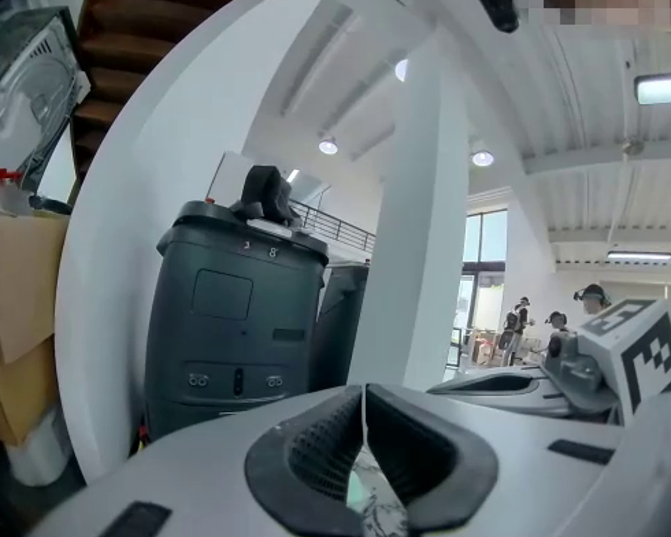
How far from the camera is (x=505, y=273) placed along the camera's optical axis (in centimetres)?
429.2

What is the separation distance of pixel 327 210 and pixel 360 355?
594.3 cm

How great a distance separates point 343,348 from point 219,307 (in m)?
0.61

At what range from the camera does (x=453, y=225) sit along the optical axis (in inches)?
22.23

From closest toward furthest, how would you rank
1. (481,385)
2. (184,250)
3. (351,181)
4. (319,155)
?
(481,385), (184,250), (319,155), (351,181)

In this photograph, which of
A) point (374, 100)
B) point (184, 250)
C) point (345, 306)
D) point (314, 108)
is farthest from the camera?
point (314, 108)

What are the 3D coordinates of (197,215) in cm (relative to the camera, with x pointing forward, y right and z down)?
(48.8, -35.5, -13.9)

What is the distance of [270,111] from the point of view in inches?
176.22

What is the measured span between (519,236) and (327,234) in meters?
5.48

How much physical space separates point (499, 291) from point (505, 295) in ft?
1.04

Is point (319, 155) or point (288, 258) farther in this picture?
point (319, 155)

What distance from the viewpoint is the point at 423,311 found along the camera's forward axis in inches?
19.12

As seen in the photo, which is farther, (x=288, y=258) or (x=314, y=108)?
(x=314, y=108)

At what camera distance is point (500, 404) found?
0.08 metres

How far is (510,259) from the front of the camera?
13.965 ft

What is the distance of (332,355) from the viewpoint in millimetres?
981

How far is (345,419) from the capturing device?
0.257 feet

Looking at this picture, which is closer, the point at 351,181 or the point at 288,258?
the point at 288,258

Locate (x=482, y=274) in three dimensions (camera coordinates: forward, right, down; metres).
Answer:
(5.021, 4.193, 0.106)

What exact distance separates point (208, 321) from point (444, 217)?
72.0cm

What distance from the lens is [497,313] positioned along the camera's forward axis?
14.279 feet

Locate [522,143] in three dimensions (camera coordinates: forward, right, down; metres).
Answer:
(1.347, 1.714, -1.260)

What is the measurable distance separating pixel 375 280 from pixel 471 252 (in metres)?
6.31
